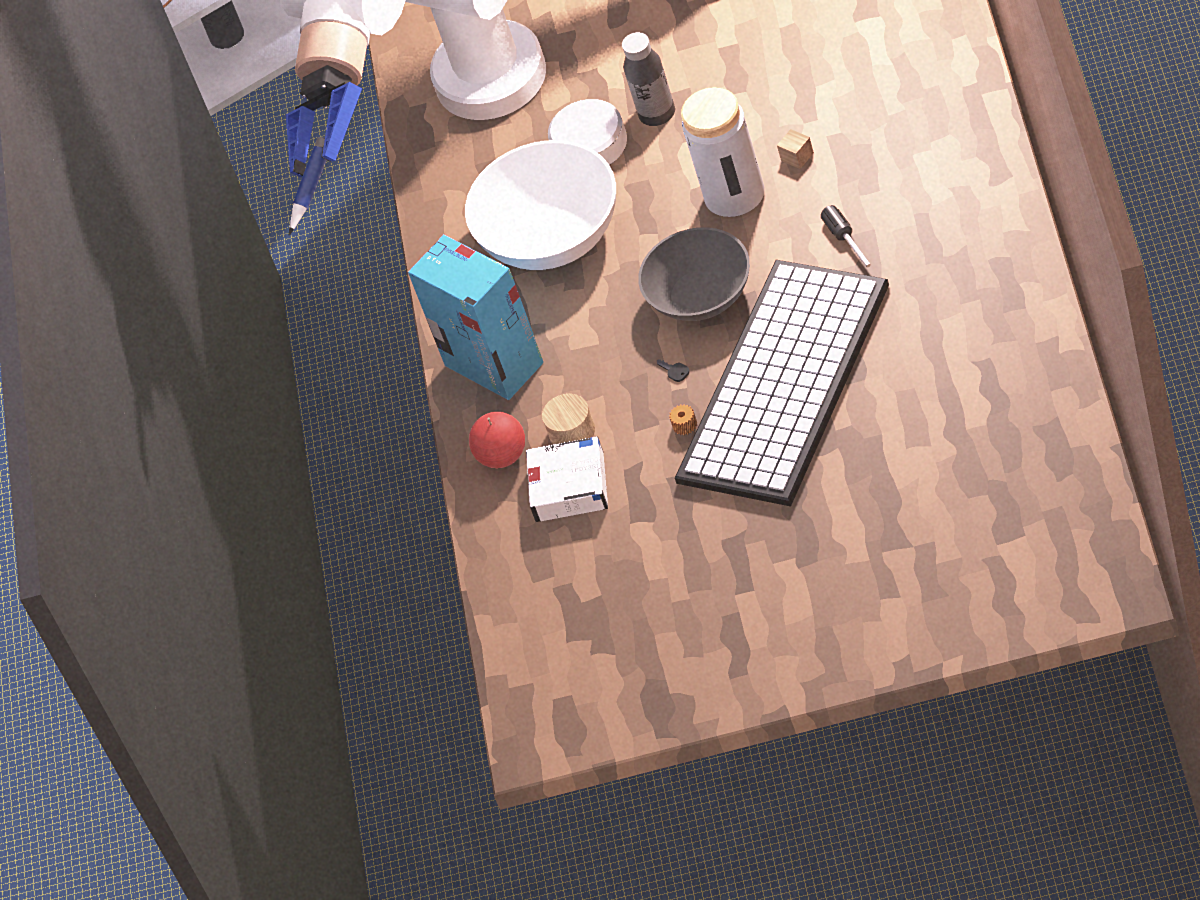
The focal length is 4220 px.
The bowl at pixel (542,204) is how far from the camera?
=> Roughly 4.69 meters.
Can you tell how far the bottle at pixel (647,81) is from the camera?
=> Its depth is about 4.67 meters.
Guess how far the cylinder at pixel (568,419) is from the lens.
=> It's 4.46 meters away.
